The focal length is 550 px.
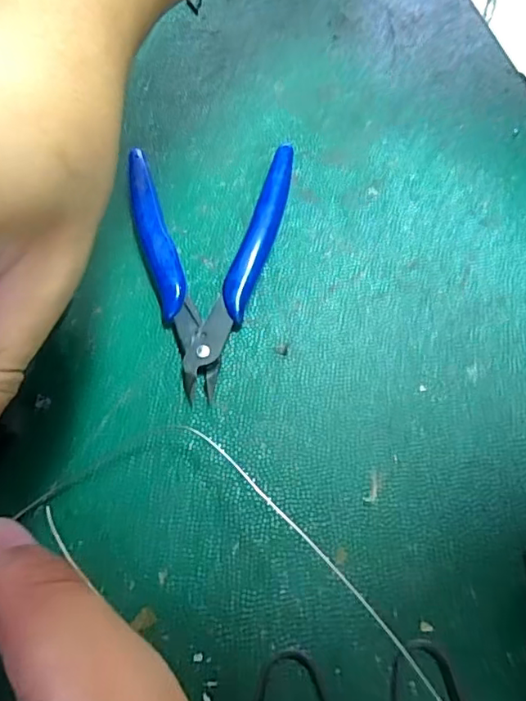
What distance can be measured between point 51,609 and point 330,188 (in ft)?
0.659

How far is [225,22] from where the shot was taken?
0.301m

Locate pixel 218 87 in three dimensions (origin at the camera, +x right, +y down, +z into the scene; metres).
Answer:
(-0.024, -0.143, 0.281)

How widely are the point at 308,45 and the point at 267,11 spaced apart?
0.137ft

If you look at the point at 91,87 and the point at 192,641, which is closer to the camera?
the point at 91,87

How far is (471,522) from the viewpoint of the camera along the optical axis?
19.7 centimetres

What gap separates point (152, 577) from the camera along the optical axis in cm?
19.5

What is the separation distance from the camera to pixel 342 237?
0.242 m

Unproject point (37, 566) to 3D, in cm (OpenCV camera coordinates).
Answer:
(-5.1, 4.7, 12.9)

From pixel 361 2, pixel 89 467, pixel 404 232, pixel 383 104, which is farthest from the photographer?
pixel 361 2

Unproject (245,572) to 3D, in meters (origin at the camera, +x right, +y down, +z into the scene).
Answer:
(-0.006, 0.073, 0.195)

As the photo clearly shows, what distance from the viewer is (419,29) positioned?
28.9cm

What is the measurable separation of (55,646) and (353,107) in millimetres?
257

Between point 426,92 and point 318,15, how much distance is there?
8.4 centimetres

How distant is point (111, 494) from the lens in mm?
207

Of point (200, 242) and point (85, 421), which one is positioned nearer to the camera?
point (85, 421)

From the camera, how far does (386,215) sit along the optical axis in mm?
245

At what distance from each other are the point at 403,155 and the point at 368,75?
0.189ft

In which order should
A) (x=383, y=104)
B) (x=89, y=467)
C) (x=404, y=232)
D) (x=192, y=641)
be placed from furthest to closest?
(x=383, y=104) → (x=404, y=232) → (x=89, y=467) → (x=192, y=641)

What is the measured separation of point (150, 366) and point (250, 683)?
111mm

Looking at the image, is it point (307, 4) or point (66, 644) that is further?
point (307, 4)

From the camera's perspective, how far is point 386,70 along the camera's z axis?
11.01 inches

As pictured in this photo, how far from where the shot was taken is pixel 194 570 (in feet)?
0.643
